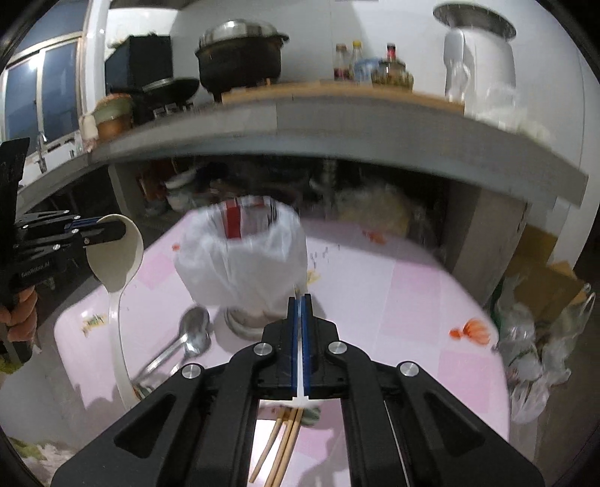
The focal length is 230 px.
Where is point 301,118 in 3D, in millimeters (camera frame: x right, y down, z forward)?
(7, -215, 341)

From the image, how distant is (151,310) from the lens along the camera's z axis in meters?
0.348

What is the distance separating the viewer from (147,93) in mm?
615

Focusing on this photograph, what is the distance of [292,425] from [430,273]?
0.367 metres

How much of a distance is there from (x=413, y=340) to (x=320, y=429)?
183mm

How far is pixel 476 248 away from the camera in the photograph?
0.366 metres

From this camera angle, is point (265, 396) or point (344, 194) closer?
point (265, 396)

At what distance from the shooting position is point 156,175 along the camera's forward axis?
1.030m

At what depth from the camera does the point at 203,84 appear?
21.78 inches

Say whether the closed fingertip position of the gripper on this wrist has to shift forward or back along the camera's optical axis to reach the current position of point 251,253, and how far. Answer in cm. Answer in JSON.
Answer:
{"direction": "forward", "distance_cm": 9.1}

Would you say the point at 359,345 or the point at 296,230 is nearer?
the point at 296,230

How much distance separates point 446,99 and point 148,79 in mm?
1410

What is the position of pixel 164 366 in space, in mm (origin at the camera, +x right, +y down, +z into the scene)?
(-193, 173, 261)

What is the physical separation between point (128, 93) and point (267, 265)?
90.4 cm

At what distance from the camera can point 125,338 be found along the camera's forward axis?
0.953 feet

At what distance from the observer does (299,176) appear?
907mm

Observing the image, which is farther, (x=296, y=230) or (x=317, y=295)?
(x=317, y=295)

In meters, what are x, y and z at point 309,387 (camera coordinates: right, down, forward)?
(0.004, 0.046, 0.067)

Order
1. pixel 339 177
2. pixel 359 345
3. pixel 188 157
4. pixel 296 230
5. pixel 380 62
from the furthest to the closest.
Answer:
1. pixel 188 157
2. pixel 339 177
3. pixel 380 62
4. pixel 359 345
5. pixel 296 230

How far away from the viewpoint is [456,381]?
8.64 inches

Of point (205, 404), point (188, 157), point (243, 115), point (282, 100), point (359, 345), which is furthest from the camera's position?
point (188, 157)

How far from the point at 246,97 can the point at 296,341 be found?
43.2cm

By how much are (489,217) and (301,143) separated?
0.390 metres

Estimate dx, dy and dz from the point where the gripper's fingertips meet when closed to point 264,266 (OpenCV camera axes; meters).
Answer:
(-0.034, -0.018, 0.096)

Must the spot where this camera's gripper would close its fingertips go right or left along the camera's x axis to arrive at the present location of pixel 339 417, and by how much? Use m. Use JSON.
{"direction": "right", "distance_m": 0.048}

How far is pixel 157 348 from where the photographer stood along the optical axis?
285 millimetres

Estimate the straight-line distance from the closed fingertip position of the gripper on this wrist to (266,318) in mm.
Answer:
190
